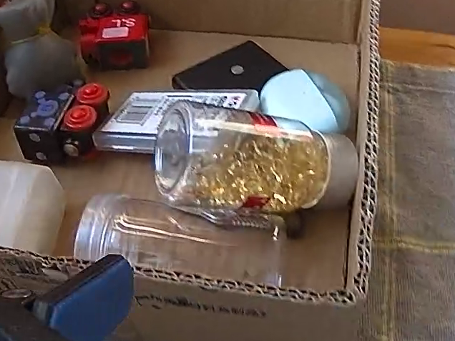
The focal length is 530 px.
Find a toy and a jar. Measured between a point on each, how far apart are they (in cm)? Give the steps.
Toy: pixel (115, 41), depth ~ 34.4 cm
Jar: pixel (214, 157), depth ~ 23.8 cm
Difference in the image plane ~ 11.7 cm
Depth difference = 34.4 - 23.8 = 10.6 cm
Straight-line distance = sqrt(difference in the image plane**2 + depth difference**2) = sqrt(11.7**2 + 10.6**2) = 15.8 cm
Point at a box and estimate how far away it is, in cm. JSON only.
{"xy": [317, 18], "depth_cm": 38.2}
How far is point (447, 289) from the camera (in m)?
0.27
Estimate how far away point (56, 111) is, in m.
0.28
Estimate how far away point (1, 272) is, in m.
0.20
